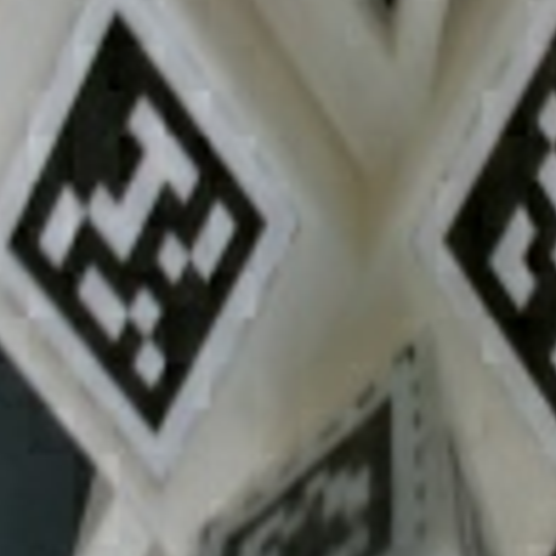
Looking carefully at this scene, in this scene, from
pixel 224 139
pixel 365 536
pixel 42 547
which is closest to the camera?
pixel 365 536

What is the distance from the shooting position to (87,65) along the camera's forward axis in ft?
0.318

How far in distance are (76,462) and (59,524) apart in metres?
0.010

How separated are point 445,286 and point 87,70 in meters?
0.040

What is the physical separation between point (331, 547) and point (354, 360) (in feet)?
0.077

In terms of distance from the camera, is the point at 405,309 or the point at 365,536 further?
the point at 405,309

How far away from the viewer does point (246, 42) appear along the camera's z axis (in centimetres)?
10.0

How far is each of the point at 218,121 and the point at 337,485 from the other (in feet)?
0.085

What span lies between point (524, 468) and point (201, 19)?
46 millimetres

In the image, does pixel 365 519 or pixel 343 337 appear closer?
pixel 365 519

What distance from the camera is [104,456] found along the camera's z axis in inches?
4.17

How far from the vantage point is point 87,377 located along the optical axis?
0.342 ft

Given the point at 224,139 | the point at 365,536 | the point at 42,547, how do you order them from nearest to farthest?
the point at 365,536 < the point at 224,139 < the point at 42,547

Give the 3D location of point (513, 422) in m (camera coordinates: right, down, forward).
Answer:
(0.027, 0.009, 0.101)

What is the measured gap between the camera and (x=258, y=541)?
0.297 ft

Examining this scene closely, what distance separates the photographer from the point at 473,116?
94 mm

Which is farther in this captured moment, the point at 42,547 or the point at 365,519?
the point at 42,547

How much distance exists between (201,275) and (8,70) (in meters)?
0.023

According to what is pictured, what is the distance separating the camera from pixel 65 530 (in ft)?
0.727

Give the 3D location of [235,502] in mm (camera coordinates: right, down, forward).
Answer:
(-5, 14, 101)

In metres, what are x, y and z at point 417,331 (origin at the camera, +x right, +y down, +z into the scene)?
(0.016, 0.003, 0.099)

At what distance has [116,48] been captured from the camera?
0.316ft

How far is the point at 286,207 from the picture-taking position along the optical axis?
9.8cm
